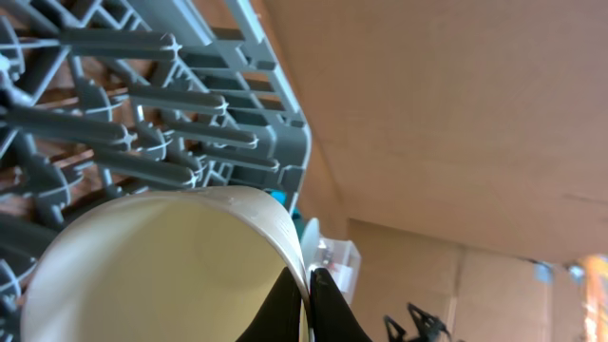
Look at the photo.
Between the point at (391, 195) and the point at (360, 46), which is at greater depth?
the point at (391, 195)
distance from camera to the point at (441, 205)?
886 millimetres
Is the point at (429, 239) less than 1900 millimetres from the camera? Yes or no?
yes
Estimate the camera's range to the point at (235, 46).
223 millimetres
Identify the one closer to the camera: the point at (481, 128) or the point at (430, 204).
the point at (481, 128)
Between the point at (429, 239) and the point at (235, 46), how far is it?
1260 millimetres
